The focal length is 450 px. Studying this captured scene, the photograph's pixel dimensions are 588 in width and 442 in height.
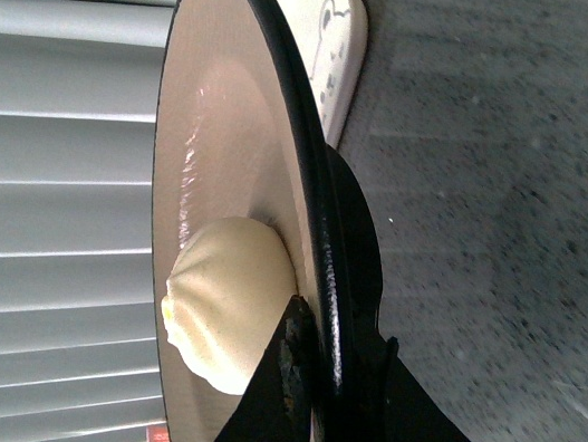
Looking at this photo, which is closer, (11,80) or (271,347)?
(271,347)

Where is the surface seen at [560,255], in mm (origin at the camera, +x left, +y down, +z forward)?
(-88, 11, 150)

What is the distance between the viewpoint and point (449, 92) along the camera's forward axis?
0.209 meters

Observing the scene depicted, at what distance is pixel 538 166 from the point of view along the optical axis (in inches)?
6.24

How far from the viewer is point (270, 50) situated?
8.5 centimetres

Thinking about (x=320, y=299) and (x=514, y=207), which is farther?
(x=514, y=207)

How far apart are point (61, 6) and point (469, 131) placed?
495 millimetres

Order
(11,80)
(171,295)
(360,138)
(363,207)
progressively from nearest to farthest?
(363,207) → (171,295) → (360,138) → (11,80)

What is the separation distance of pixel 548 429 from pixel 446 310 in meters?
0.065

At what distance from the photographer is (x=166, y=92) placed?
0.228m

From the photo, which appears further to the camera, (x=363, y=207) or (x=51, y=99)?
(x=51, y=99)

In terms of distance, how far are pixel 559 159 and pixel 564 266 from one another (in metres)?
0.035

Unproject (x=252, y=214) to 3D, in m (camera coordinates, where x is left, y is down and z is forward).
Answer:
(0.017, -0.003, 0.185)

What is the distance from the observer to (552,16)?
0.498 feet

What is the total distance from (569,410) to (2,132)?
69.1cm

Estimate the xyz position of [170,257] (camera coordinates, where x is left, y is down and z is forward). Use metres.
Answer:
(0.074, 0.022, 0.262)

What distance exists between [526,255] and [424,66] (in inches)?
4.47

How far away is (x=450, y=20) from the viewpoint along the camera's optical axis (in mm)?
207

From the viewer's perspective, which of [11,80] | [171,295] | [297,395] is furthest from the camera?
[11,80]

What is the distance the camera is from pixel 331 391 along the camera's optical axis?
74mm

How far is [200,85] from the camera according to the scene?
19.8 centimetres

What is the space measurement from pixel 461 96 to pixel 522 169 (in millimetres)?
51

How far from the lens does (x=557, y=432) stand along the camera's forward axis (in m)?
0.152
